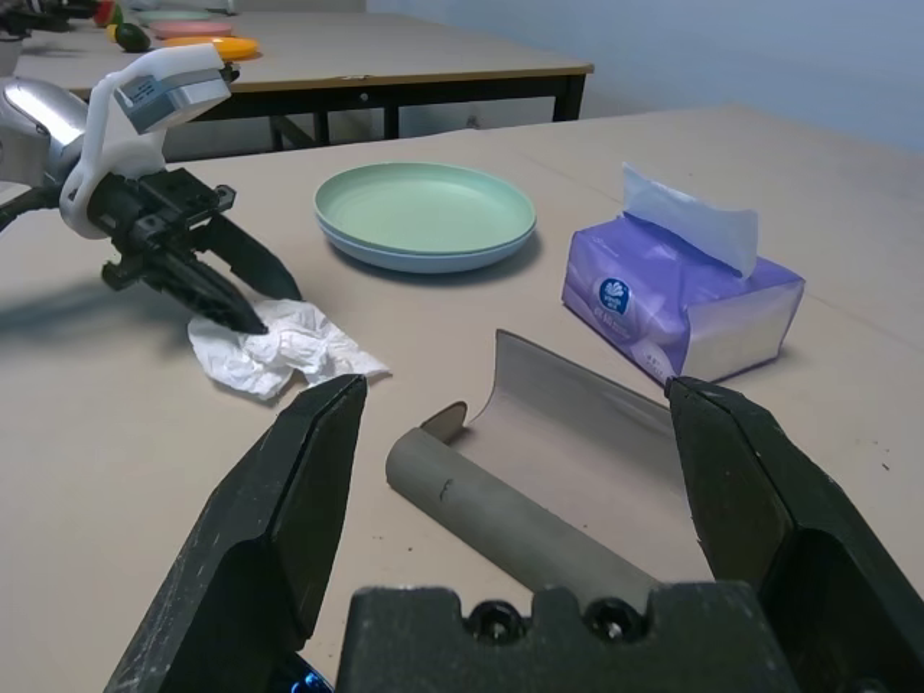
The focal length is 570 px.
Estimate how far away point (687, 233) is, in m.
0.346
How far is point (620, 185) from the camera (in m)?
0.661
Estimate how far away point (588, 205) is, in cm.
59.9
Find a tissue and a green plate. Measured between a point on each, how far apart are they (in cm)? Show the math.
Tissue: pixel (669, 277), depth ≈ 34.5 cm
Green plate: pixel (402, 208), depth ≈ 52.3 cm
Difference across the image ≈ 19.7 cm
Depth difference = 52.3 - 34.5 = 17.8 cm
Straight-line distance = sqrt(difference across the image^2 + depth difference^2) = sqrt(19.7^2 + 17.8^2) = 26.6 cm
